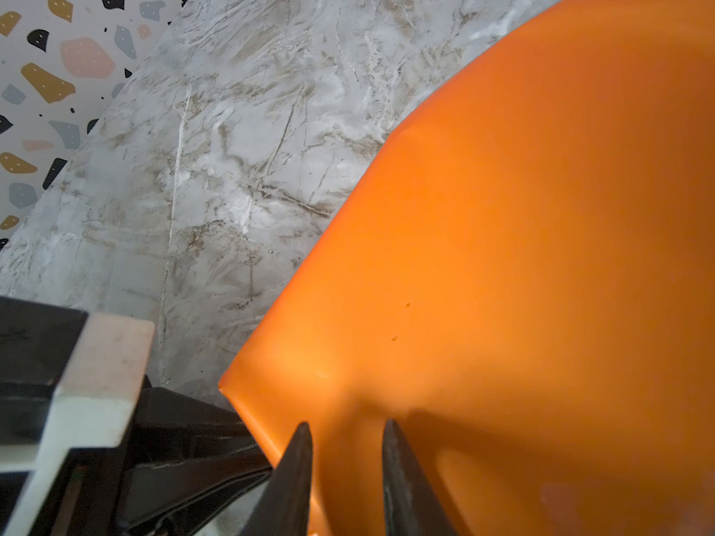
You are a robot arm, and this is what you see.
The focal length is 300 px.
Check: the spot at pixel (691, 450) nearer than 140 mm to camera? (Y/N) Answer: Y
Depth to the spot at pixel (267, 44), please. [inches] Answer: 12.8 in
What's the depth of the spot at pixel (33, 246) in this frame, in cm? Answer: 38.4 cm
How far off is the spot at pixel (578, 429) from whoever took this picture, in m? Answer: 0.076 m
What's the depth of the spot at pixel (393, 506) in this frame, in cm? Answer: 6.9 cm
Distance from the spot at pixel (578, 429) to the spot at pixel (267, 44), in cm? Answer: 39.5 cm
